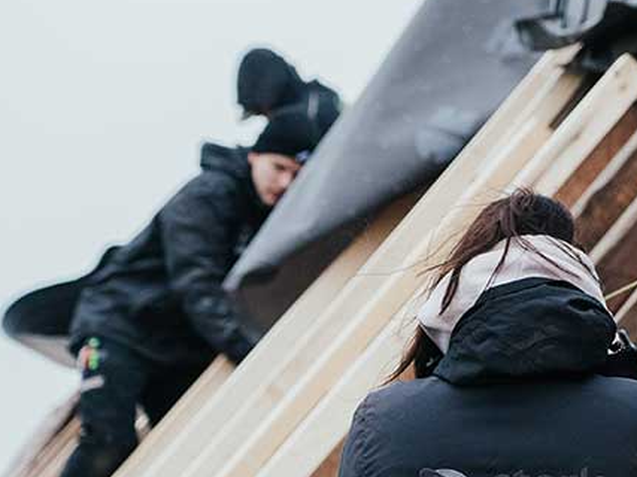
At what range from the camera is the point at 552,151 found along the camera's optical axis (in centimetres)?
529

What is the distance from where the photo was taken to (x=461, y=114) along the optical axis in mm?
6468

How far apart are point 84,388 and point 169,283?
39 centimetres

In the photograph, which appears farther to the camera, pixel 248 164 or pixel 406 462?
pixel 248 164

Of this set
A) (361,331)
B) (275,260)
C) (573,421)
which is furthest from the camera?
(275,260)

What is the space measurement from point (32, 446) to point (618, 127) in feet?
12.5

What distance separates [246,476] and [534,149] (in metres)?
1.34

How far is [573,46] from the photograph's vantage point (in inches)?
241

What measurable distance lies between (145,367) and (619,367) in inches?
151

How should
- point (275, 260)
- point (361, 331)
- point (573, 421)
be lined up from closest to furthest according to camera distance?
point (573, 421) → point (361, 331) → point (275, 260)

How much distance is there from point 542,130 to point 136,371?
4.99ft

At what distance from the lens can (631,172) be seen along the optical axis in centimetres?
489

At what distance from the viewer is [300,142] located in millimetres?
6751

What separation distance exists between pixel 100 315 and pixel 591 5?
1.70m

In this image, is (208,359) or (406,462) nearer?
(406,462)

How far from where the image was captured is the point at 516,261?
282cm

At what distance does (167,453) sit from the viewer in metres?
5.83

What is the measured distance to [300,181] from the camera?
6.32 meters

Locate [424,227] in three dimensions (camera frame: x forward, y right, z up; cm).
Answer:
(550, 27, 3)

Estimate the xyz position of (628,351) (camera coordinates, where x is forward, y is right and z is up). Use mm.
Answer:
(2815, 403, -147)

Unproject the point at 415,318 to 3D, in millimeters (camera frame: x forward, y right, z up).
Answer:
(3006, 133, -110)

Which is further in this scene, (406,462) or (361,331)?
(361,331)

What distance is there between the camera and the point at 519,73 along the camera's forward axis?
6664 mm
